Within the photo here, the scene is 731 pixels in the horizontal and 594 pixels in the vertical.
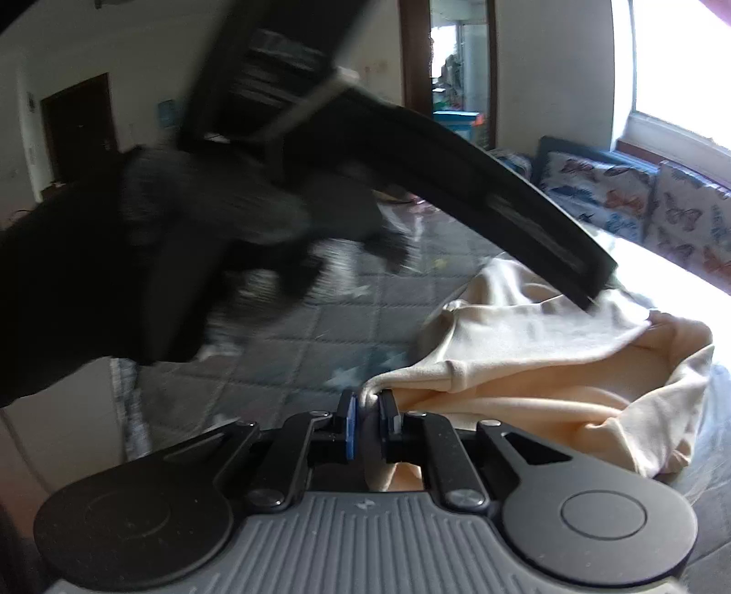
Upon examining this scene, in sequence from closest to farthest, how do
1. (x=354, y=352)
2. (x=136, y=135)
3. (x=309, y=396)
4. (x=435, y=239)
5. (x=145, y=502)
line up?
(x=145, y=502)
(x=309, y=396)
(x=354, y=352)
(x=435, y=239)
(x=136, y=135)

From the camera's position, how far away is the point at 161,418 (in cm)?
20.1

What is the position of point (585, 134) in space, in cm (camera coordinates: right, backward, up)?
(124.8, -142.0, 103.8)

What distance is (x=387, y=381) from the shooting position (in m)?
0.163

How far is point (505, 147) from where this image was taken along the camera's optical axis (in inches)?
73.07

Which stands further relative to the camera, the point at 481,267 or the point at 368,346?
the point at 481,267

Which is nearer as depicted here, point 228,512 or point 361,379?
point 228,512

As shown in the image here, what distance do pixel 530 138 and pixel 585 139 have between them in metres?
0.366

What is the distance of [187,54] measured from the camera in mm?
3116

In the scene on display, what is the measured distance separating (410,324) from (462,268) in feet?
0.377

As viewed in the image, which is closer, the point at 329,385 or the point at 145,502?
the point at 145,502

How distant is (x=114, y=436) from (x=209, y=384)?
3.45 inches

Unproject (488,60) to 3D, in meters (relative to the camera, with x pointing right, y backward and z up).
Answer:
(0.796, -1.631, 1.661)

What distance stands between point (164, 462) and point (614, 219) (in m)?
1.751

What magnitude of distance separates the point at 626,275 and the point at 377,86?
2.855 meters

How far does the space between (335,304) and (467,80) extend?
441.1 cm

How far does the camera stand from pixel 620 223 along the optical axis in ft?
3.976

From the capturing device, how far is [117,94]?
2.920 metres

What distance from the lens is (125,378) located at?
231mm

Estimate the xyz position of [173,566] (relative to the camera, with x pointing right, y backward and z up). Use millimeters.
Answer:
(-29, -34, -37)

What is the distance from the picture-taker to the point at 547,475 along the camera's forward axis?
5.8 cm

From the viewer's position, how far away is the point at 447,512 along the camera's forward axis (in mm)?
52

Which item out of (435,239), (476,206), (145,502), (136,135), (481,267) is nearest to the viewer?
(145,502)
